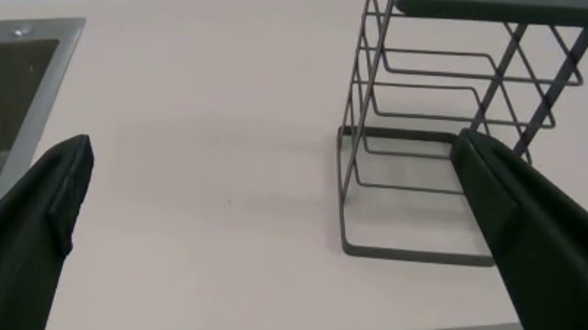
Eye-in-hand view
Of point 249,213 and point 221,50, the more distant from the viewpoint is point 221,50.
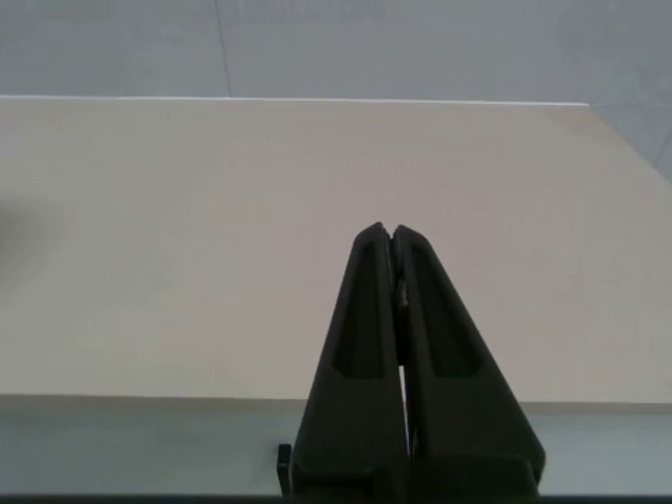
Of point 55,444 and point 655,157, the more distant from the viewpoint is point 655,157.
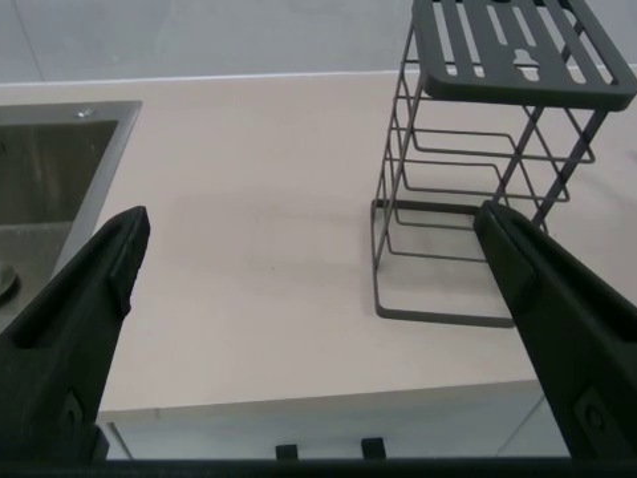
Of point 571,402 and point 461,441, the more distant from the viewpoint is point 461,441.
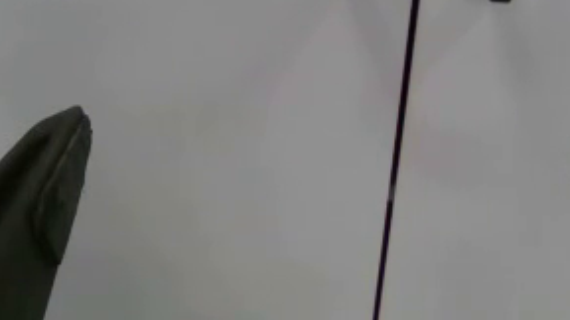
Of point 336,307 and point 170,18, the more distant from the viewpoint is point 336,307.
